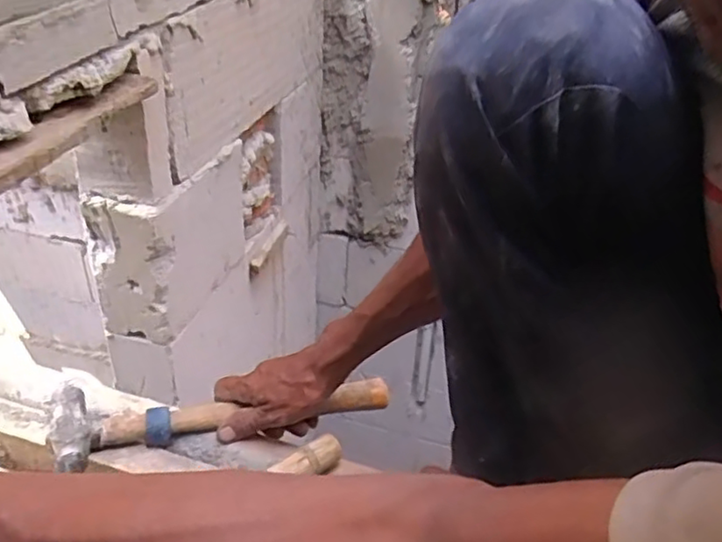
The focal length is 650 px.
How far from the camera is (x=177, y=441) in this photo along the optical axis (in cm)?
63.2

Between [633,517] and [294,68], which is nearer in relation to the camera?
[633,517]

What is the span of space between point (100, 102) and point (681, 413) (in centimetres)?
53.2

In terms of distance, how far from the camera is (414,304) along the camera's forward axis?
563 millimetres

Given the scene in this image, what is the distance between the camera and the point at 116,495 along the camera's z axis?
0.272 meters

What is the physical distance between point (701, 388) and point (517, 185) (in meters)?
0.158

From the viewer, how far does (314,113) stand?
1248mm

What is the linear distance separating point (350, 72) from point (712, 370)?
3.335ft

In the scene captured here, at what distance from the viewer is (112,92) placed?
611mm

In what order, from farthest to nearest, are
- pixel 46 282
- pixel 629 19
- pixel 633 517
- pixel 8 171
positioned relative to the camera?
pixel 46 282 → pixel 8 171 → pixel 629 19 → pixel 633 517

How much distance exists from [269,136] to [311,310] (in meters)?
0.609

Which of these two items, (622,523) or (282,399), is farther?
(282,399)

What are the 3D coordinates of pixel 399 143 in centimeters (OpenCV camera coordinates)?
(7.7, -25.3, 128.3)

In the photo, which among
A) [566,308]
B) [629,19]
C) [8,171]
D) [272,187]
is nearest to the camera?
[629,19]

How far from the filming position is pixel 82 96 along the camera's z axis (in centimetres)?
57.6

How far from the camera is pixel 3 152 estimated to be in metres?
0.499

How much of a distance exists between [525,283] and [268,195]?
81.5 cm

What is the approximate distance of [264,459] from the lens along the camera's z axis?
2.078 ft

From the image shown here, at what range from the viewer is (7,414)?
62.0cm

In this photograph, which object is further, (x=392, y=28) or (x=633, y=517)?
(x=392, y=28)

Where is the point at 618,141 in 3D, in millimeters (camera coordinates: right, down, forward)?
(116, -58, 292)

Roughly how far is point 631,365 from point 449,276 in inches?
4.42

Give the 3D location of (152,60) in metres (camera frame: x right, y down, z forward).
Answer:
(-0.221, -0.223, 0.686)
